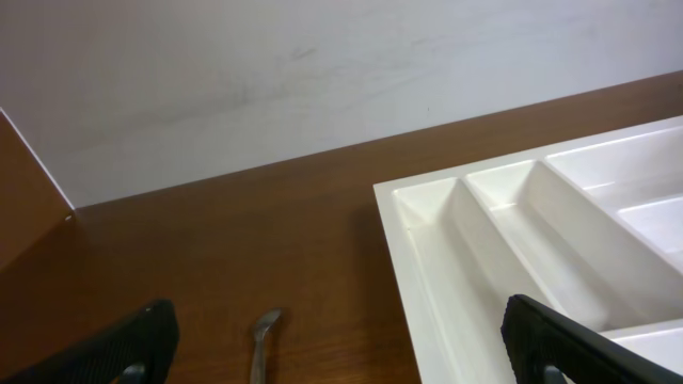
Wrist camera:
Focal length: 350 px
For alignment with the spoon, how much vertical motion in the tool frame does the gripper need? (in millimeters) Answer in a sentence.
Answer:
You need 172 mm down.
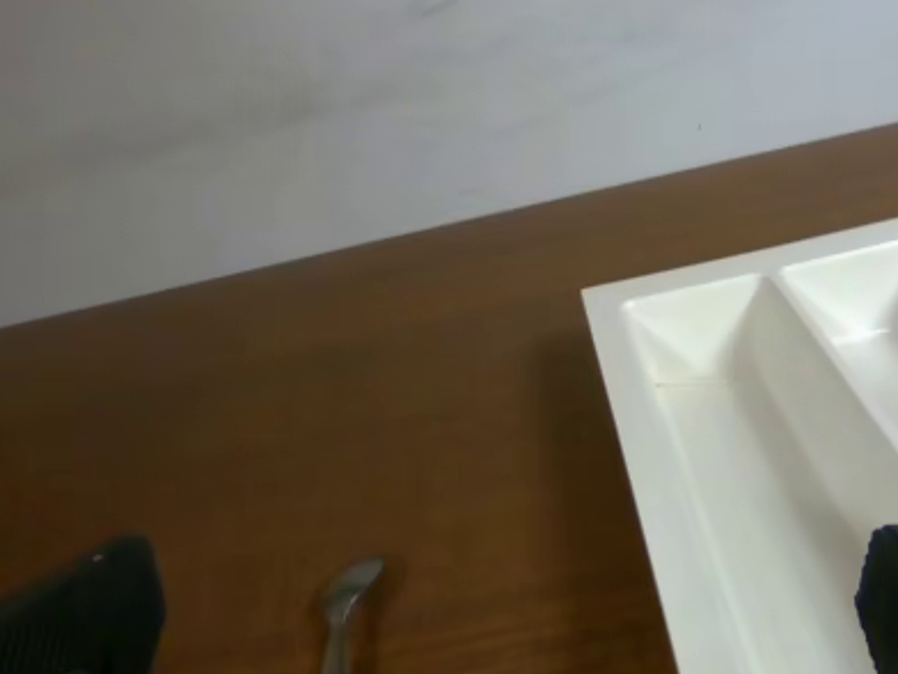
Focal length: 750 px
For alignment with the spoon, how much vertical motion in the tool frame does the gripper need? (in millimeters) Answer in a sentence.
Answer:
You need 172 mm down.
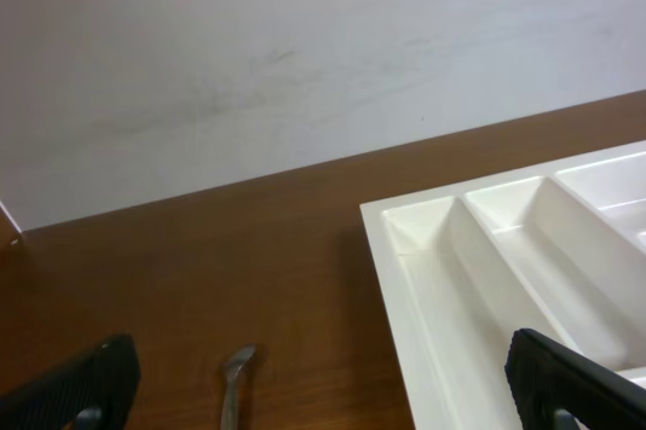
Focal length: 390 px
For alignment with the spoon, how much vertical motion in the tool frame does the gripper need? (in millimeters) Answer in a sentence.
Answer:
You need 173 mm down.
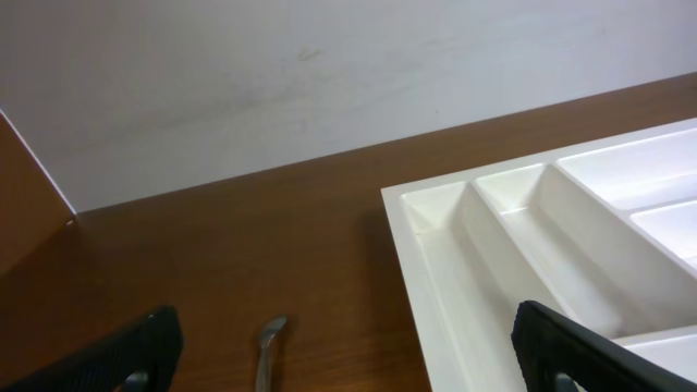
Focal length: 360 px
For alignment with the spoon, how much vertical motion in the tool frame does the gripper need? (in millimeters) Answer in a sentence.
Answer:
You need 172 mm down.
